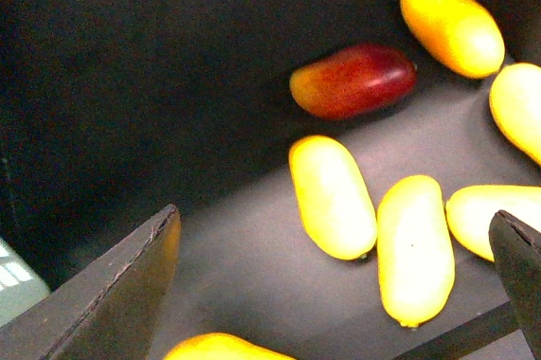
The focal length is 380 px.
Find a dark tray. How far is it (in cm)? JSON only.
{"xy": [171, 47], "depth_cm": 44.8}
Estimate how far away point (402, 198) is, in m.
0.319
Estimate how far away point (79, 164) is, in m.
0.420
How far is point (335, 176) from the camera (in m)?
0.324
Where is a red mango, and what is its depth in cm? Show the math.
Pixel: (352, 80)
Endpoints: (294, 100), (412, 63)
Apparent span = sqrt((412 - 294)^2 + (100 - 63)^2) = 124 px
Real span ≈ 11.9 cm
Depth = focal length * real span / apparent span = 380 * 11.9 / 124 = 36.5 cm
